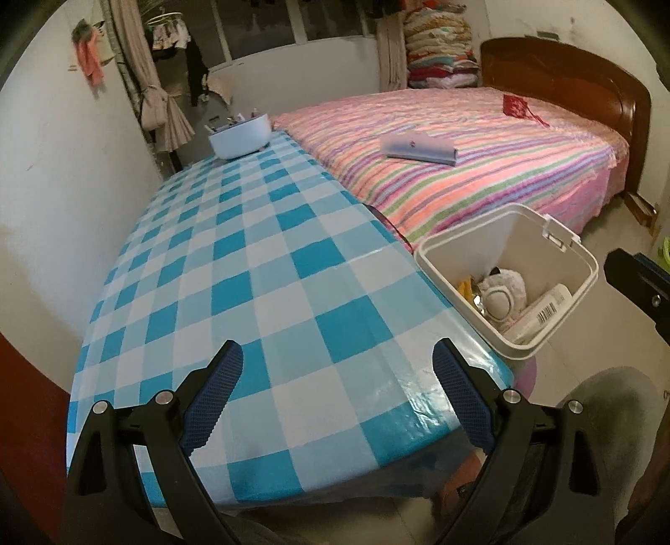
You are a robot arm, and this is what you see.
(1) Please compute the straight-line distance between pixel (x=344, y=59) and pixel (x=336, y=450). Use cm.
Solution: 307.6 cm
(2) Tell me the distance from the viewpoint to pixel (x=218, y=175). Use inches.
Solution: 25.9 in
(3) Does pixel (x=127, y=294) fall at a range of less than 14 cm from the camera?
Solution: No
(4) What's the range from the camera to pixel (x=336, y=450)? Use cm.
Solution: 15.0 cm
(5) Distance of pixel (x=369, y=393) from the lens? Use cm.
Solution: 17.8 cm
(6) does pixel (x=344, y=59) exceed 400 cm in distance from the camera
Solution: No
